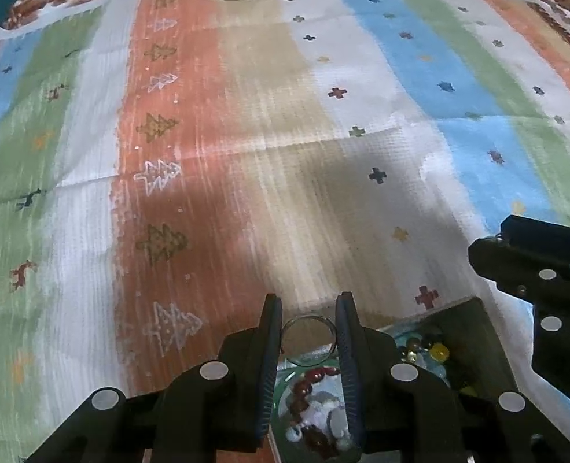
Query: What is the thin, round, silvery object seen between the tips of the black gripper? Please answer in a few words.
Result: A small metal ring.
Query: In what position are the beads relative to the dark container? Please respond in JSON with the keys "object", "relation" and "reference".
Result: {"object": "beads", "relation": "in", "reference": "dark container"}
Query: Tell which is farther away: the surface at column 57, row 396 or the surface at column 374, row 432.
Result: the surface at column 57, row 396
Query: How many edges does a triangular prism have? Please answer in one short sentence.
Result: A triangular prism has nine edges.
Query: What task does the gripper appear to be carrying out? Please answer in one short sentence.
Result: The gripper appears to be handling a small ring above a container of beads.
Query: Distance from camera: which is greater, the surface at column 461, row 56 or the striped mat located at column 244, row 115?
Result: the surface at column 461, row 56
